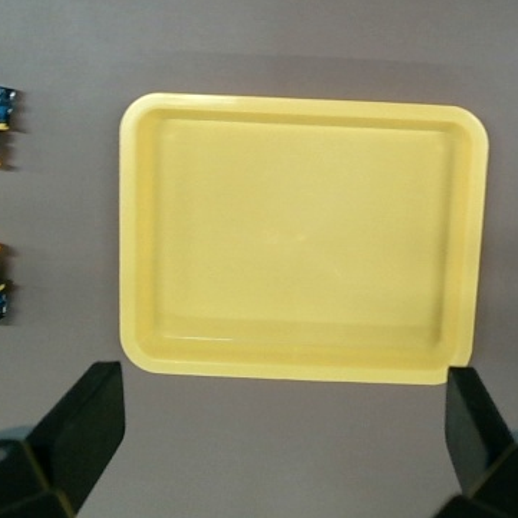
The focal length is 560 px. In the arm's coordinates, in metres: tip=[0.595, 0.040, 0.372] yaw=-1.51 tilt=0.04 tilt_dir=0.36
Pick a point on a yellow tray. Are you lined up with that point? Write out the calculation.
Yellow tray: at (300, 236)
Where the gripper would land: (317, 208)
Error right in the image ≈ -0.017 m
Error up in the image ≈ -0.026 m
Image right, in the arm's axes = (cos(yaw), sin(yaw)) = (cos(-1.51), sin(-1.51)) = (0.061, -0.998)
Image up, in the arm's axes = (-sin(yaw), cos(yaw)) = (0.998, 0.061)
Move = error right × image right + error up × image up = -0.017 × (0.061, -0.998) + (-0.026) × (0.998, 0.061) = (-0.027, 0.015) m
Target = tip + move = (0.595, 0.040) + (-0.027, 0.015) = (0.568, 0.055) m
Length of the move = √((-0.027)² + 0.015²) = 0.031 m
Lined up (within 0.02 m)? 0.031 ≥ 0.02, so no
